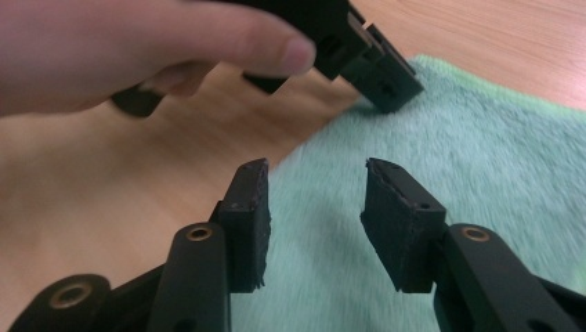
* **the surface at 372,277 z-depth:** 11.4 centimetres
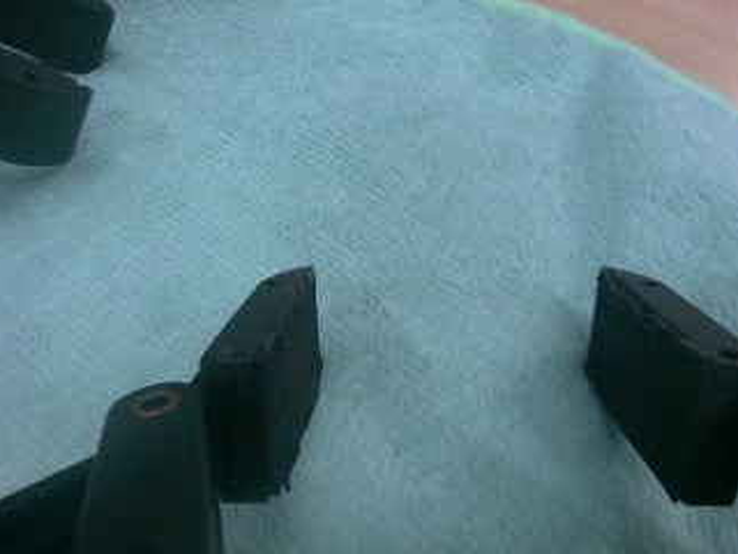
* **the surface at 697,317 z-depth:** 7.1 centimetres
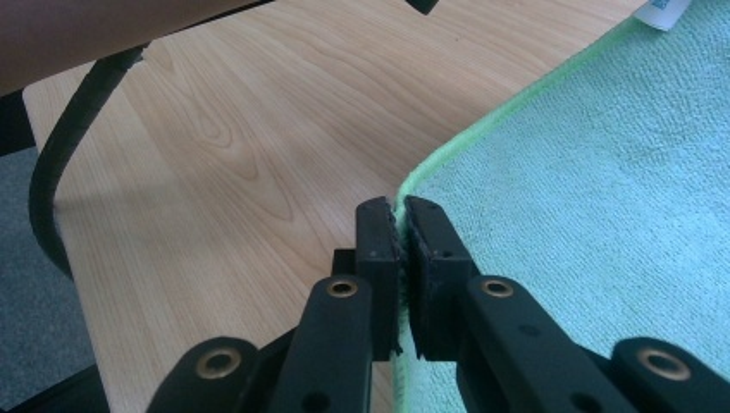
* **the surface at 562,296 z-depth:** 16.1 centimetres
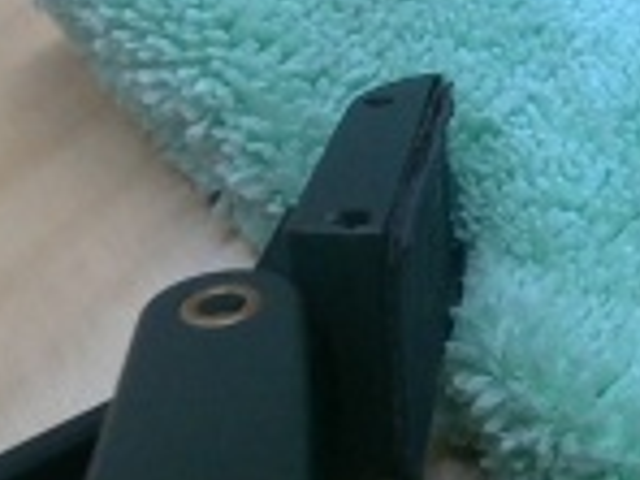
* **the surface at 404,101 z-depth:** 9.2 centimetres
